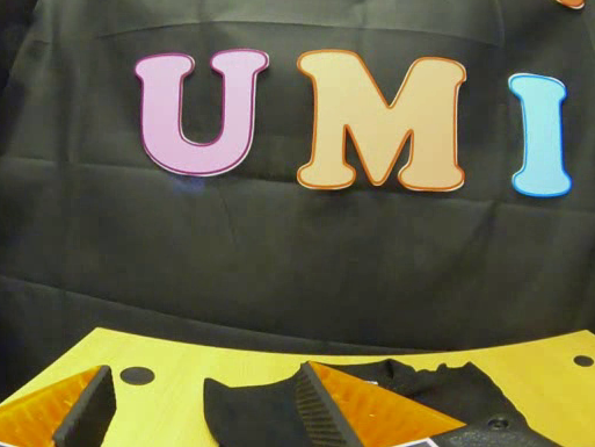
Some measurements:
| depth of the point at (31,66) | 25.7 inches |
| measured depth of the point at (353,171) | 26.8 inches |
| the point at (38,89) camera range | 26.4 inches |
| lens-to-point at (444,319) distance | 27.0 inches |
